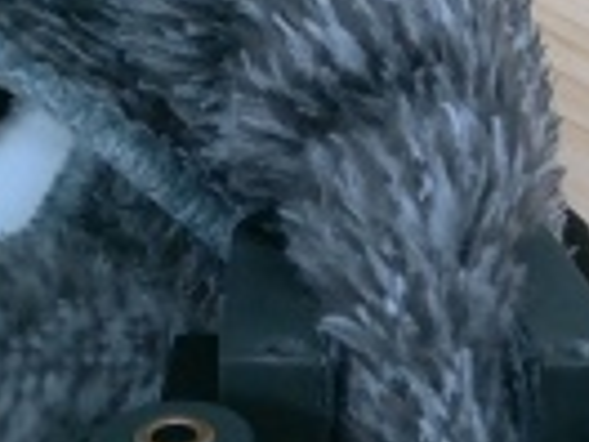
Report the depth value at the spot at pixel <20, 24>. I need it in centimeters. 9.7 centimeters.
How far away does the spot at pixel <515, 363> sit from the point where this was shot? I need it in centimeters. 8.0 centimeters.
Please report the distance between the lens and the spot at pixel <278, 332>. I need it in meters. 0.081 meters.
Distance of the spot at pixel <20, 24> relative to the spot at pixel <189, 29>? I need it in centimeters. 1.8 centimeters.
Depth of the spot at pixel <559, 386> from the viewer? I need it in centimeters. 7.5 centimeters.
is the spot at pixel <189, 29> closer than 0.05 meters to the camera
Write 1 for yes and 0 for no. 0
